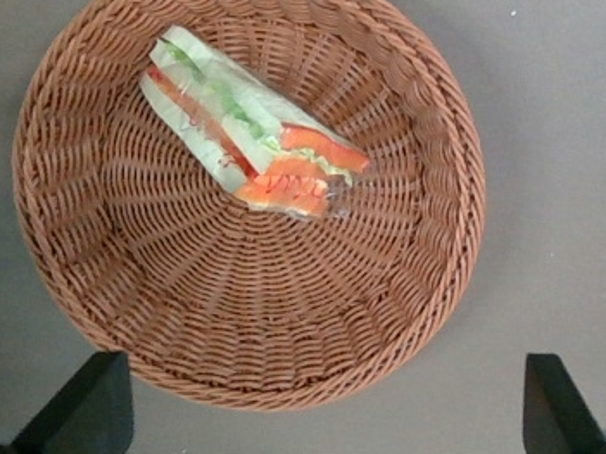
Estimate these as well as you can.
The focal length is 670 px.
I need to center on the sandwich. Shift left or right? left
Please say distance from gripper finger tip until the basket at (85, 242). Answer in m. roughly 0.342m
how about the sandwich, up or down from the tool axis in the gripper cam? up
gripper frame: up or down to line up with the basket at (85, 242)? down
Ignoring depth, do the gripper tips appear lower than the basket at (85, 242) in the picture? yes
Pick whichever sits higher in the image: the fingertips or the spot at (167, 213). the spot at (167, 213)
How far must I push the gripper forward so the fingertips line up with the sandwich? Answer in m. roughly 0.181m
